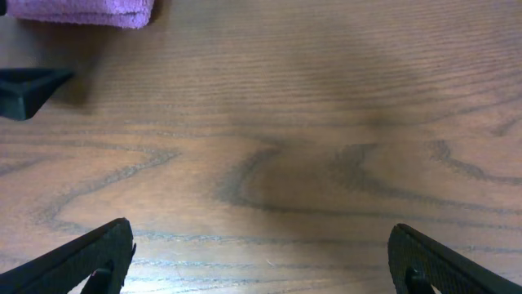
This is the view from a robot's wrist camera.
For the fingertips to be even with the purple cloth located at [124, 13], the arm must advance 184 mm.
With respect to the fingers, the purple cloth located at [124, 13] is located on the left.
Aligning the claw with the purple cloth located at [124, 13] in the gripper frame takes 119 mm to the left and 81 mm up.
